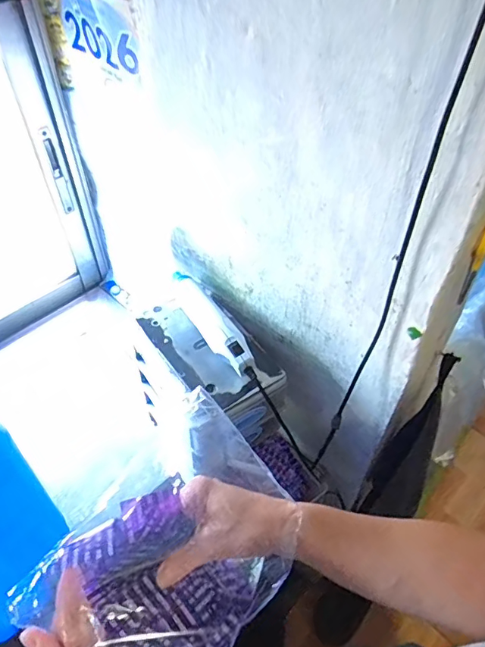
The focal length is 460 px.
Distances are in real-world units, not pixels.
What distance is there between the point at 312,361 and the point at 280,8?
1.398 feet

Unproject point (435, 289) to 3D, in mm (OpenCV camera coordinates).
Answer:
(185, -32, 445)

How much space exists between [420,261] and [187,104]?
341mm

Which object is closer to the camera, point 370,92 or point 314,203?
point 370,92

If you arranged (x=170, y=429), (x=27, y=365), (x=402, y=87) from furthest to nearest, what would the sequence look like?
(x=27, y=365), (x=170, y=429), (x=402, y=87)

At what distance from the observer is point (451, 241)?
40.3 centimetres

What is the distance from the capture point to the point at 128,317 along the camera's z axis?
1077 mm

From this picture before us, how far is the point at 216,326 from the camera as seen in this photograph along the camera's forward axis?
65.1 cm

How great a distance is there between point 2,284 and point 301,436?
0.735m

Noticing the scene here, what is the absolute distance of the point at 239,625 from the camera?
1.309 feet

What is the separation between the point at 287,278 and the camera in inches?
23.63

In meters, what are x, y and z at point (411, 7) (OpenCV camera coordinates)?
(0.119, -0.222, 0.326)

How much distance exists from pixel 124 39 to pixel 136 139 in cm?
15.3

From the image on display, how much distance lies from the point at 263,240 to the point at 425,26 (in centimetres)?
30.2

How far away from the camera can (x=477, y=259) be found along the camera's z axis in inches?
17.84

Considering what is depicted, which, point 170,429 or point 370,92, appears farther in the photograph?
point 170,429

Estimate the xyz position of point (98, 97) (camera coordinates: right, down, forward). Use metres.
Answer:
(-0.249, -0.390, 0.799)

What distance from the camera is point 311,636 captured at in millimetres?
1256

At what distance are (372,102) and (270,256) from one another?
0.805 ft

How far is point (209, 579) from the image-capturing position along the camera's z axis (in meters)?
0.435

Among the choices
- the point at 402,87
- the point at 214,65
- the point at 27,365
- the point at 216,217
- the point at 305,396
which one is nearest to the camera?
the point at 402,87

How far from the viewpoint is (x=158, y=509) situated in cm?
38.6

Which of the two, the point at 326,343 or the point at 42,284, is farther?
the point at 42,284
